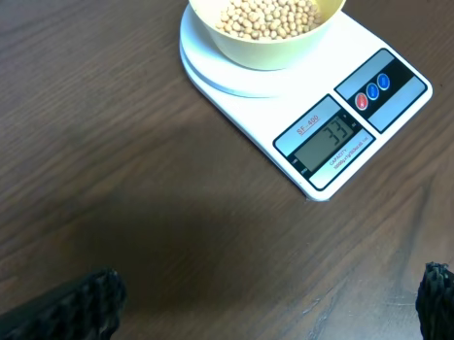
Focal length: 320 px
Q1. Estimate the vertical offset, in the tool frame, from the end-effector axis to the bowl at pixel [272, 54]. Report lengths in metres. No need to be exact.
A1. Up by 0.05 meters

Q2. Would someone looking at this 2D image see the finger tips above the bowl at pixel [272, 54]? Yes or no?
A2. No

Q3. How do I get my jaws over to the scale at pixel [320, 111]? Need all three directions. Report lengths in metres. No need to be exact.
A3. Right by 0.04 meters, up by 0.00 meters, forward by 0.19 meters

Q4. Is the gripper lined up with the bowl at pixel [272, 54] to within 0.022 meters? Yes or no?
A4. No

